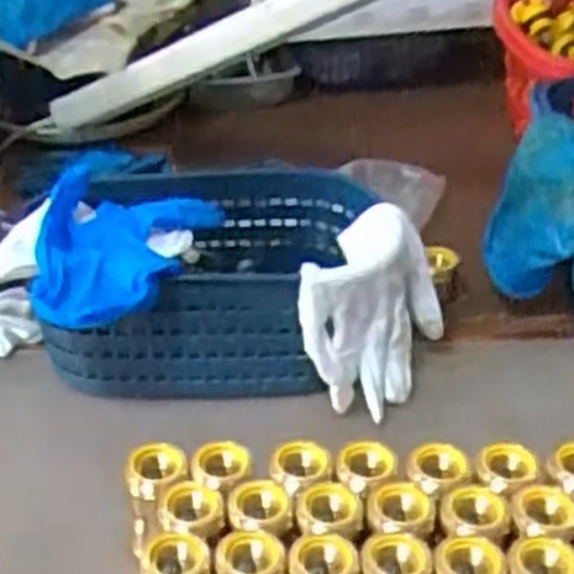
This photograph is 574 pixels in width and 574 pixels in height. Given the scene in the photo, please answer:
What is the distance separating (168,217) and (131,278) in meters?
0.073

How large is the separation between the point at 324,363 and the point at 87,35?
442 mm

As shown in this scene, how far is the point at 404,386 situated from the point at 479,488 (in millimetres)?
142

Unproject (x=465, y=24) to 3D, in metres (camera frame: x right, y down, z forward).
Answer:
(0.160, -0.235, 0.913)

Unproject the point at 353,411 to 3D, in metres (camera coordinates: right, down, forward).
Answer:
(0.041, 0.077, 0.592)

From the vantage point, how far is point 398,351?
23.04 inches

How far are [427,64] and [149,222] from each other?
45.9 centimetres

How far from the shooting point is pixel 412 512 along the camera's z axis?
1.467ft

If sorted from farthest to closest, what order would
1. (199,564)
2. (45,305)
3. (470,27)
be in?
(470,27)
(45,305)
(199,564)

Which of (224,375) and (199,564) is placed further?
(224,375)

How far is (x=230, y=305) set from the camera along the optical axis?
1.816ft

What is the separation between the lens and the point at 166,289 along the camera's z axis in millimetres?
548

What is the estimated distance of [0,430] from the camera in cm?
58.2

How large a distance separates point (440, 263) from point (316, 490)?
272 millimetres

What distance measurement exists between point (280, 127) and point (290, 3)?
0.801 feet

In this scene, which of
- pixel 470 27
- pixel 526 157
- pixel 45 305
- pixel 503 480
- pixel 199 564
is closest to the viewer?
pixel 199 564

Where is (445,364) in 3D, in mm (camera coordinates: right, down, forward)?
(102, 51, 631)

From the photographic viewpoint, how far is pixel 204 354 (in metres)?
0.576

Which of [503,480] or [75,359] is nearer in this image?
[503,480]

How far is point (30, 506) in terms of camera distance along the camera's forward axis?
20.57 inches

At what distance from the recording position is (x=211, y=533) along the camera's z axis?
43.6 cm

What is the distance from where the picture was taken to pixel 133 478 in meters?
0.457

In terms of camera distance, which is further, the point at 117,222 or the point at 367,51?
the point at 367,51
